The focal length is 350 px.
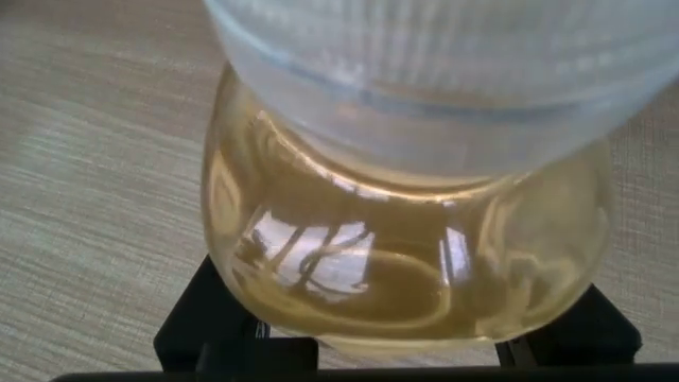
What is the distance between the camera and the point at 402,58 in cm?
22.0

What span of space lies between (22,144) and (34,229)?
63 millimetres

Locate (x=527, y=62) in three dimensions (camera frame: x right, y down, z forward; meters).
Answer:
(0.115, -0.079, 0.211)

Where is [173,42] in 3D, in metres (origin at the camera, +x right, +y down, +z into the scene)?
(-0.117, -0.105, 0.244)

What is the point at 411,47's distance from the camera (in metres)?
0.22

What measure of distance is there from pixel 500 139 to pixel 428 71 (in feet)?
0.20

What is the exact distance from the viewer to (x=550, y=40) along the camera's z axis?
21.3 centimetres

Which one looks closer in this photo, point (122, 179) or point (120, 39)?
point (122, 179)

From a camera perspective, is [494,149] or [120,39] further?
[120,39]

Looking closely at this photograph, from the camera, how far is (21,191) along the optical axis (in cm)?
20.3

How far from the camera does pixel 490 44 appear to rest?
21.6 cm

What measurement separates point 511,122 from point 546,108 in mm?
22

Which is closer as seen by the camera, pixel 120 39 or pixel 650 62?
pixel 650 62

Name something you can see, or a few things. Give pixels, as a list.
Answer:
- bottle (403, 244)

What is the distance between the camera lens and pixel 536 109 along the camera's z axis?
0.657 ft

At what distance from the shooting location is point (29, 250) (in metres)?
0.19

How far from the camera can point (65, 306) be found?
0.573ft

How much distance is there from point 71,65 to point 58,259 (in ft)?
0.47
